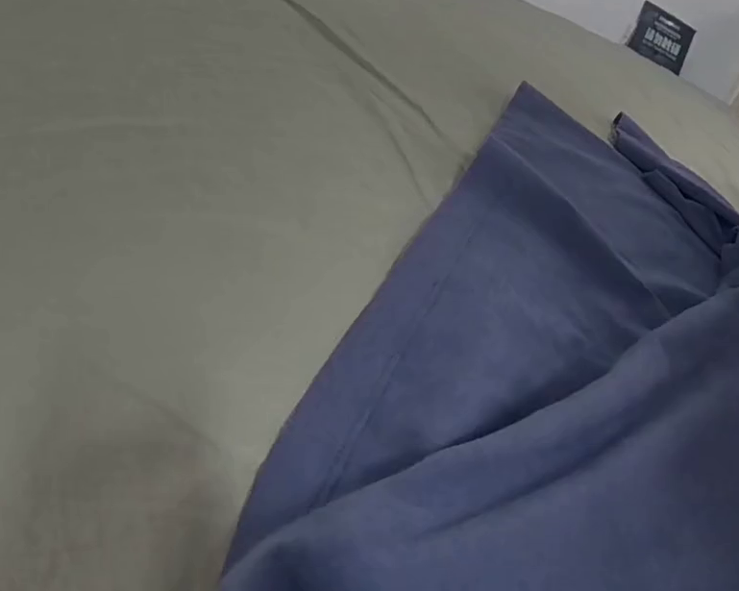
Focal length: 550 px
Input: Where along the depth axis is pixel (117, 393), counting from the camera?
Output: 14.1 cm
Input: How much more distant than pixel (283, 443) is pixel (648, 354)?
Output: 8.1 cm
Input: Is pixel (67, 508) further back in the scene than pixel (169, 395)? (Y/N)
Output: N
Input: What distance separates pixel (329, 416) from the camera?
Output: 16.0 cm
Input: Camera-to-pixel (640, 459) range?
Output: 19.9 cm
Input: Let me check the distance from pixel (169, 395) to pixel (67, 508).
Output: 4.4 cm
